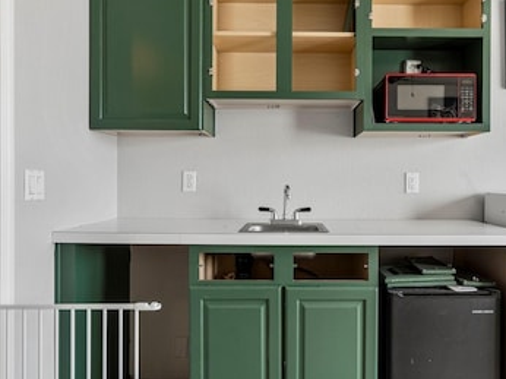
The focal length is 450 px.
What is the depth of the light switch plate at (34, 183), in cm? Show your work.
Edges: (34, 169), (34, 200)
Real size ≈ 12.0 cm
Apparent size = 200 - 169 = 31 px
Depth = focal length × real size / apparent size = 450 × 12.0 / 31 = 174.2 cm
